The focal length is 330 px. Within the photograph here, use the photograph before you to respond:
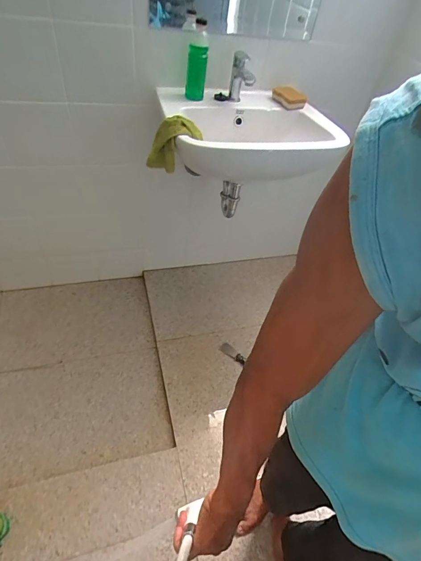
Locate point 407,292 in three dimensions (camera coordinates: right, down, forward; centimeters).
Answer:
(12.0, 0.7, 20.4)

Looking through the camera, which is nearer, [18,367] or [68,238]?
[18,367]

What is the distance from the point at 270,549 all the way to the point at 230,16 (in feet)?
9.198

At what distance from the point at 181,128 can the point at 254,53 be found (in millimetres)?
392

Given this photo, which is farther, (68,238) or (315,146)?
(68,238)

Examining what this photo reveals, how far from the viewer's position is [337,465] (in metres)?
0.423

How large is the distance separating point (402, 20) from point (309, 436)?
4.429ft

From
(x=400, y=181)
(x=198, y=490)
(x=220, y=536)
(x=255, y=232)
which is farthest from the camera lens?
(x=255, y=232)

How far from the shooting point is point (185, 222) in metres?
1.387

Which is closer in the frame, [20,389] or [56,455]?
[56,455]

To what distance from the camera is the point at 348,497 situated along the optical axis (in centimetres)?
41.9

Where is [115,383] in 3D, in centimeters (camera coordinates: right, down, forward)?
(-35.3, 38.2, 123.6)

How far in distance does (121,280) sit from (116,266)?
0.233 feet

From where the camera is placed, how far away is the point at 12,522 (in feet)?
2.943

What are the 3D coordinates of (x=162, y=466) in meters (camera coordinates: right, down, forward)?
(-0.150, 0.575, 1.034)

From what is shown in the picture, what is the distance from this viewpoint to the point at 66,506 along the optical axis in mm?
929

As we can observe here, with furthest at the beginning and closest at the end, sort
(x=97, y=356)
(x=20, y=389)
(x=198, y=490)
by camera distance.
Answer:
(x=97, y=356)
(x=20, y=389)
(x=198, y=490)

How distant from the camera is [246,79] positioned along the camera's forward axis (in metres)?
0.928

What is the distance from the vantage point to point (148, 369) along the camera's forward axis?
129.3cm

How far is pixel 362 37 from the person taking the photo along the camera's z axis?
107.3 centimetres

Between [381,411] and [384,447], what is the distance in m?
0.041

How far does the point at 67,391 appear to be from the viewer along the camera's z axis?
3.740ft

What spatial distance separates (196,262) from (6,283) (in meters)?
0.838
